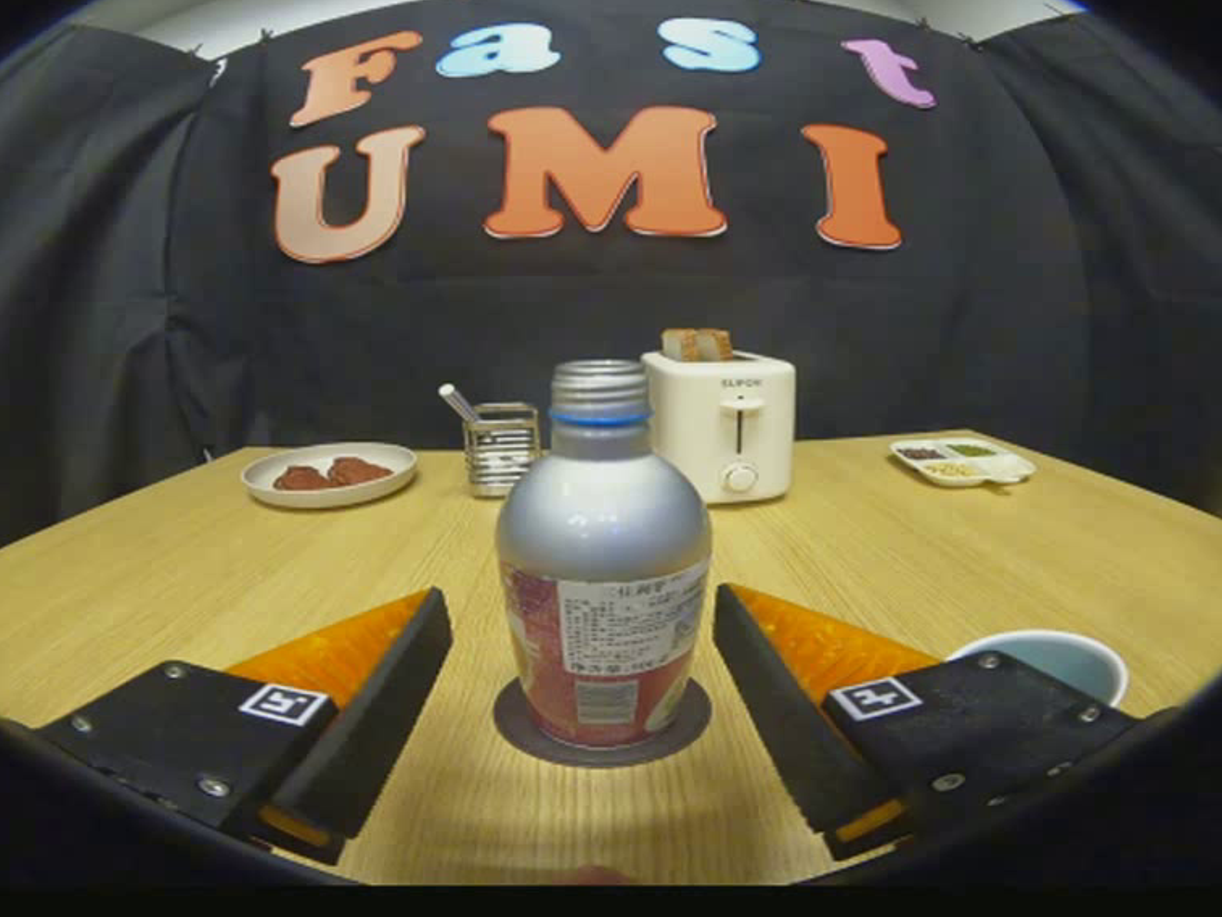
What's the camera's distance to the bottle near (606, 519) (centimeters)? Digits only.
15.6
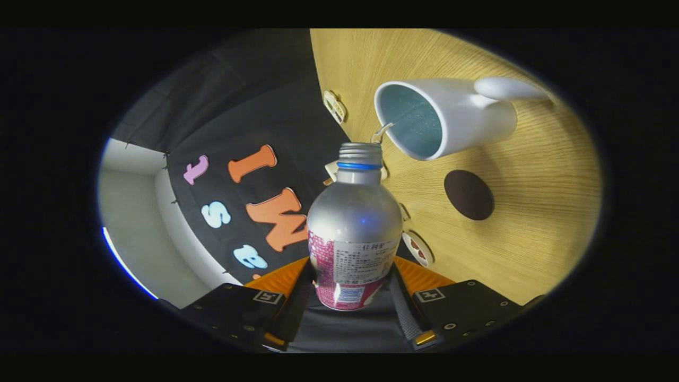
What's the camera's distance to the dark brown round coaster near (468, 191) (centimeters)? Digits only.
22.5
